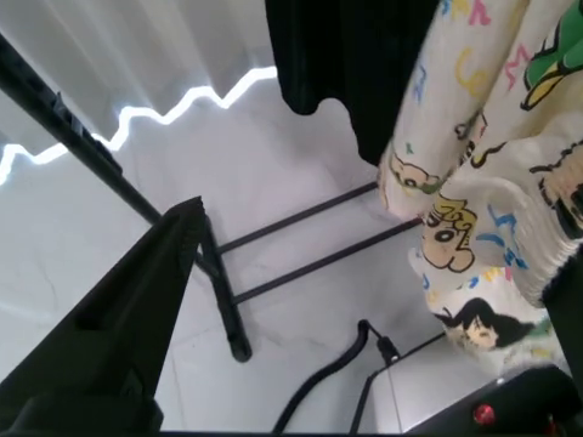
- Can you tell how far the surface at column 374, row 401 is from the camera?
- Approximately 0.585 m.
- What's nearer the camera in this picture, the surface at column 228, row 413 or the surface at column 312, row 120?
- The surface at column 228, row 413.
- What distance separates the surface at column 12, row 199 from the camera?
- Approximately 1.140 m.
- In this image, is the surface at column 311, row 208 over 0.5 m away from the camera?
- Yes.
